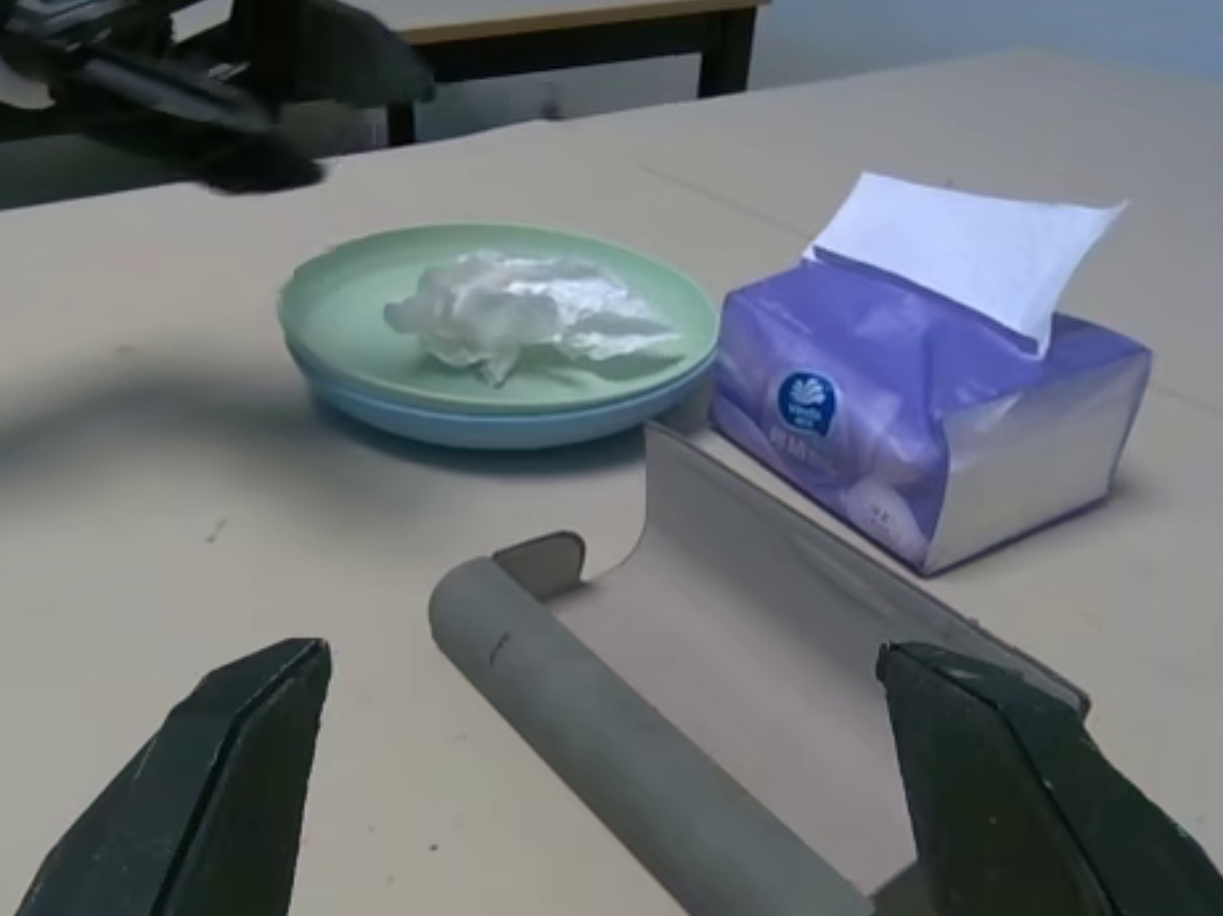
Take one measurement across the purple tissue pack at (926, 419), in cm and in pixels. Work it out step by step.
Real size: about 14.3 cm
Edges: (716, 382), (1117, 454)
Size in pixels = sqrt((1117 - 716)^2 + (454 - 382)^2) = 407 px
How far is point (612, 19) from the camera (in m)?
1.268
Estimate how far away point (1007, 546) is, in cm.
36.0
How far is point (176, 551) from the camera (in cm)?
34.8
